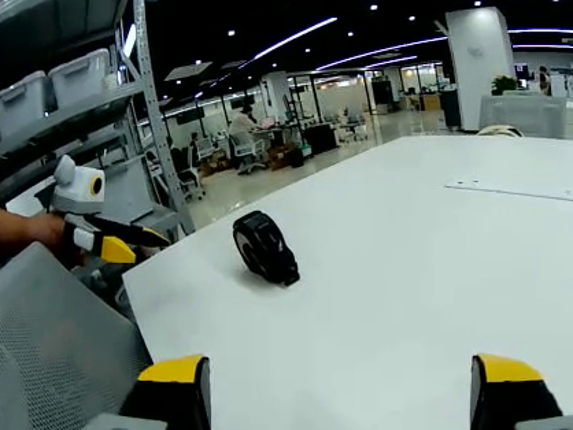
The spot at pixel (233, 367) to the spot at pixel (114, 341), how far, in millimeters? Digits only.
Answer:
164
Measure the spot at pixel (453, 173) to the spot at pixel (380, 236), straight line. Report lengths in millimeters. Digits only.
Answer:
321
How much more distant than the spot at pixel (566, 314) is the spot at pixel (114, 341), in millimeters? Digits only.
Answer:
126
